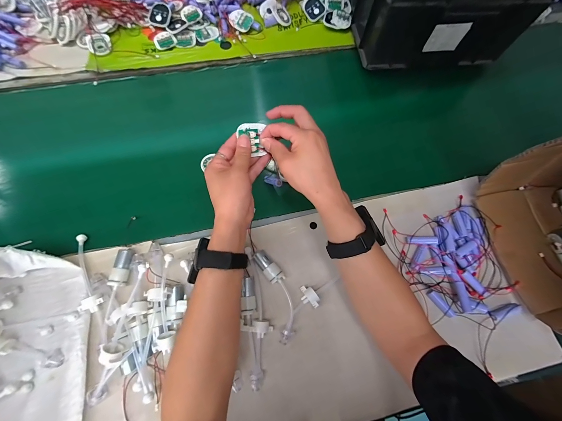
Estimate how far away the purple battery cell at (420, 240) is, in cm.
44.0
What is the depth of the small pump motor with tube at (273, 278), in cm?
40.7
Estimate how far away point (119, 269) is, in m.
0.395
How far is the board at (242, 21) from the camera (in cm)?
60.5
